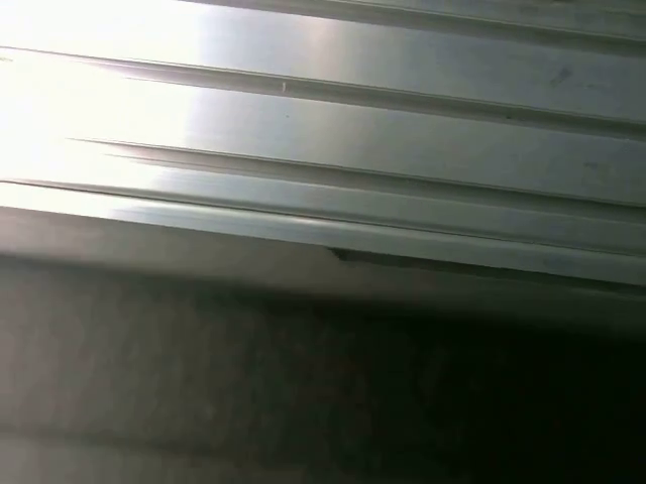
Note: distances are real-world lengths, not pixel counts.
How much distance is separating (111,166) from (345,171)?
119 mm

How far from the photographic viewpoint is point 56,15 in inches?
7.56

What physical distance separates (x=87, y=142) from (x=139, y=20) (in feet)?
0.215

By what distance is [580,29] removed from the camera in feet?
0.635

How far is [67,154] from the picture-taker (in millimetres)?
201

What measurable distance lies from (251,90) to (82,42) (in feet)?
0.282

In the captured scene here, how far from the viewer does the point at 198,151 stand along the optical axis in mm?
200

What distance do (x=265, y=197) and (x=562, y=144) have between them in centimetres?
15.0

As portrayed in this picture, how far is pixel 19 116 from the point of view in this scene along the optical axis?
0.196m

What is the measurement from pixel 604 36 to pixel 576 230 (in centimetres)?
9.5

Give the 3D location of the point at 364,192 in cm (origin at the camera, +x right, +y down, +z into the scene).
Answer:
(2.1, -2.8, 20.2)

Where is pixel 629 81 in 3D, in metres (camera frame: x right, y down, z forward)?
(0.150, -0.081, 0.194)

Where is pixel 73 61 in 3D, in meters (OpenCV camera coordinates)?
(-0.123, -0.092, 0.194)

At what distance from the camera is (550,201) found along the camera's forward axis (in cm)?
20.1

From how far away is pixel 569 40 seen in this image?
0.635 ft

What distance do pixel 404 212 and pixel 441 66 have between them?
73 mm

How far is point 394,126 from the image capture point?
0.644 ft

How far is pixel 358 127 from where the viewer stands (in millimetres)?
197
